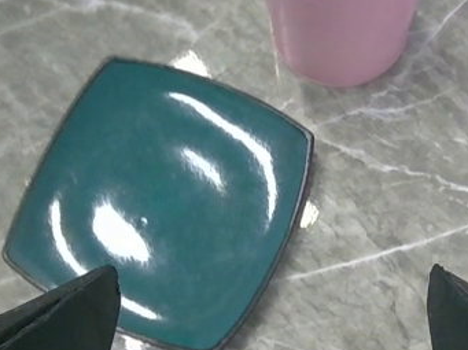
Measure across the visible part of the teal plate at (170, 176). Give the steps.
True size ≈ 18.5 cm
Edge pixels: (49, 144), (277, 258)
Size in the image = √((277 − 49)² + (258 − 144)²) = 255 px
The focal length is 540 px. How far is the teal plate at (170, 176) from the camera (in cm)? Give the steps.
Distance from the camera = focal length × true size ÷ size in the image = 540 × 18.5 ÷ 255 = 39.2 cm
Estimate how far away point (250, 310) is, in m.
0.357
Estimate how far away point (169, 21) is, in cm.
42.6
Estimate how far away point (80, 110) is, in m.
0.392
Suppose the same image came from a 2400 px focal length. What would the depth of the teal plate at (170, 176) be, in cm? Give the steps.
Distance from the camera = focal length × true size ÷ size in the image = 2400 × 18.5 ÷ 255 = 174.1 cm
